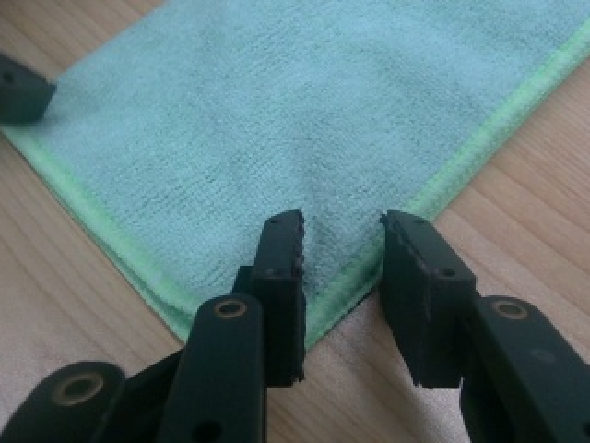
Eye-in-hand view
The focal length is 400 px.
**please estimate depth for point x=513, y=366
A. 53 mm
B. 113 mm**
A.

**Let me know whether point x=472, y=111 is farther from the camera than 53 mm.
A. Yes
B. No**
A.

**Say which is nearer to the lens: the green towel at pixel x=306, y=111 or point x=177, y=294.
A. the green towel at pixel x=306, y=111
B. point x=177, y=294**
B.

**What is the depth value of point x=288, y=266?
A. 50 mm
B. 74 mm**
B.

**Camera distance of point x=452, y=76?
A. 182 mm
B. 57 mm
C. 124 mm
D. 84 mm**
C.

**depth of point x=323, y=218
A. 101 mm
B. 371 mm
C. 193 mm
D. 713 mm**
A.

**I want to know how far point x=301, y=52 is from the camera.
A. 236 mm
B. 133 mm**
B.

